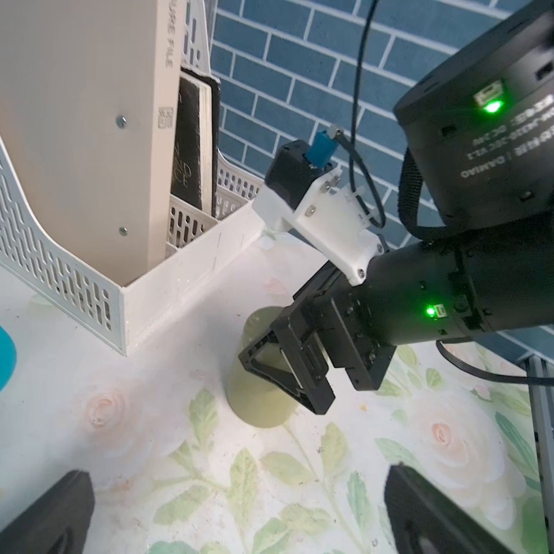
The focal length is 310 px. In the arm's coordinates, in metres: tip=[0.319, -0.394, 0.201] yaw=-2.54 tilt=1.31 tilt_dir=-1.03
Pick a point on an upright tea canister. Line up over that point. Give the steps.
Upright tea canister: at (257, 407)
Where the gripper would land: below the image
Offset right in the image ~ 0.054 m
Offset up in the image ~ 0.112 m
Image right, in the arm's axes = (cos(yaw), sin(yaw)) = (cos(-2.54), sin(-2.54)) = (-0.824, -0.566)
Image up, in the arm's axes = (-sin(yaw), cos(yaw)) = (0.566, -0.824)
Move = offset right * image right + offset up * image up = 0.054 * (-0.824, -0.566) + 0.112 * (0.566, -0.824) = (0.019, -0.123) m
New position = tip + move = (0.319, -0.394) + (0.019, -0.123) = (0.338, -0.517) m
Length of the move = sqrt(0.019**2 + (-0.123)**2) = 0.124 m
Lined up already (within 0.02 m)? 0.124 >= 0.02, so no
